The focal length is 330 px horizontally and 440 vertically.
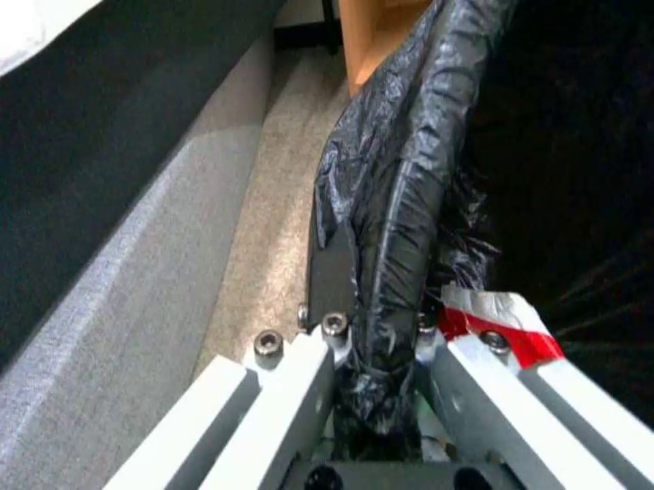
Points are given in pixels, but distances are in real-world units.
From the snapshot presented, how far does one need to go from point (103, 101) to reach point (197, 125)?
0.15 metres

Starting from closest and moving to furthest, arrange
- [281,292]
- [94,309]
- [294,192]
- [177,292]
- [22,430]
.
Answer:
[22,430]
[94,309]
[177,292]
[281,292]
[294,192]

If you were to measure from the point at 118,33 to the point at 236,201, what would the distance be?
0.30 metres

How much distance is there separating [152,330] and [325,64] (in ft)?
2.22

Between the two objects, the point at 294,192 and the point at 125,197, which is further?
the point at 294,192

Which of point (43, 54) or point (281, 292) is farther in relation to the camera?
point (281, 292)

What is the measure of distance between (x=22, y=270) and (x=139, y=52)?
16.3 cm

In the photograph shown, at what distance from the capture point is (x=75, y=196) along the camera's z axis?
0.26 metres

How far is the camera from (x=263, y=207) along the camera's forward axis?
57.9 cm

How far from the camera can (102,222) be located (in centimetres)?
28.9

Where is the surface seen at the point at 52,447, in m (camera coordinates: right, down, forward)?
(-0.192, 0.107, 0.232)

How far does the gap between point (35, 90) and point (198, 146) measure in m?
0.21

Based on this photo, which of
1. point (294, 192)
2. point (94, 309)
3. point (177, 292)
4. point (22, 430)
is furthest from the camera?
point (294, 192)

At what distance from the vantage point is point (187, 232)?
0.40 m

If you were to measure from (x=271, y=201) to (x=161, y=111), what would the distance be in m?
0.26

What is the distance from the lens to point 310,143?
0.67m

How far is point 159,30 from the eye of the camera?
12.38 inches

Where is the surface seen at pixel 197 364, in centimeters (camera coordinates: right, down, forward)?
(-16.4, 11.5, 42.3)

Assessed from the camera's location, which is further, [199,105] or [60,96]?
[199,105]

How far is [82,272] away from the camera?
0.28 m

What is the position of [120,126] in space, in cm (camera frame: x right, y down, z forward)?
(-18.1, -7.8, 29.1)

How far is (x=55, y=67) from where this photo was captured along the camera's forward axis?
0.23 meters

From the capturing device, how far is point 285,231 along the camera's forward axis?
0.54 metres
